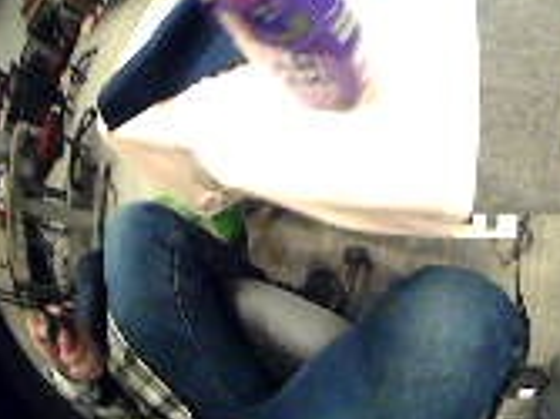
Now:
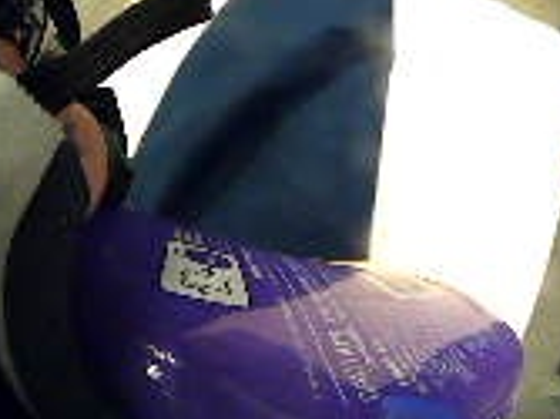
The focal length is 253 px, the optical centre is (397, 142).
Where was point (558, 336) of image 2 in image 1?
[549, 101]
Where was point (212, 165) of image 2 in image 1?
[194, 24]
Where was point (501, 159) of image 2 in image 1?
out of view
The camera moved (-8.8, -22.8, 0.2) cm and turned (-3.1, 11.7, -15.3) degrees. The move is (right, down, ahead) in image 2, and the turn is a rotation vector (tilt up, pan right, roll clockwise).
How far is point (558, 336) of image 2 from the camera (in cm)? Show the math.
Same point in image 1: (549, 101)
Lens distortion: too large to triangulate
Depth: about 19.9 cm
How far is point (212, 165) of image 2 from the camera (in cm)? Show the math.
Same point in image 1: (194, 24)
Lens distortion: too large to triangulate
Depth: about 16.4 cm
